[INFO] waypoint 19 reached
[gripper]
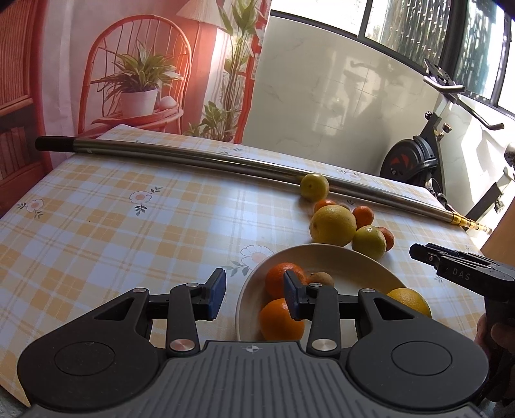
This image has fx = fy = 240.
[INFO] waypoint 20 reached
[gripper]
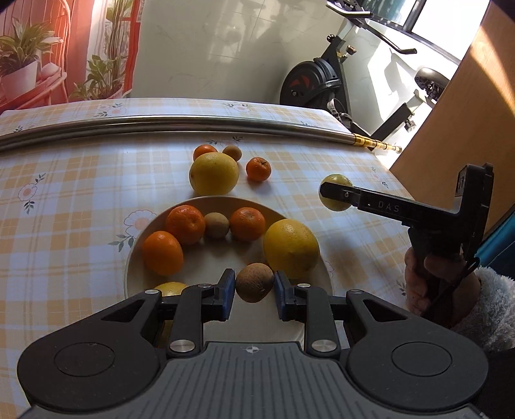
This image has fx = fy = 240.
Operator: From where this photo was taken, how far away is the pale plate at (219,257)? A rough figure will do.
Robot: It's about 24cm away.
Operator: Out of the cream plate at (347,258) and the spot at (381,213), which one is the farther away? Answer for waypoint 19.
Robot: The spot at (381,213) is further.
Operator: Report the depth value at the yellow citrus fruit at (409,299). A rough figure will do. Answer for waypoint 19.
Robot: Around 18cm.
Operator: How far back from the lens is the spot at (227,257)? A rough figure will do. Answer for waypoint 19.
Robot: Estimated at 25cm.
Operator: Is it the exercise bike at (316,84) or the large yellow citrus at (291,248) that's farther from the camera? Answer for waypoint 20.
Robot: I'd go with the exercise bike.
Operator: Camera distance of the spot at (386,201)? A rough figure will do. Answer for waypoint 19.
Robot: Around 42cm.
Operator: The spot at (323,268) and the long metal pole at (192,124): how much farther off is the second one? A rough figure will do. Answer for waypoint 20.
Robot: About 12cm further away.
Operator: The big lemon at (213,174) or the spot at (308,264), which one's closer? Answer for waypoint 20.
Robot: Going with the spot at (308,264).
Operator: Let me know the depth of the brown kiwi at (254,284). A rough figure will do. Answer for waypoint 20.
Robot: Maybe 13cm.
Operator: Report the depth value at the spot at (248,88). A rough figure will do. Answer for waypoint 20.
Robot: It's roughly 146cm from the lens.
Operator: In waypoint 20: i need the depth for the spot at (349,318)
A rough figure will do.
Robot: The spot at (349,318) sits about 8cm away.
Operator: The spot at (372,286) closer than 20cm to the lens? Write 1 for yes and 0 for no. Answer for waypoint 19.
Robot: 0
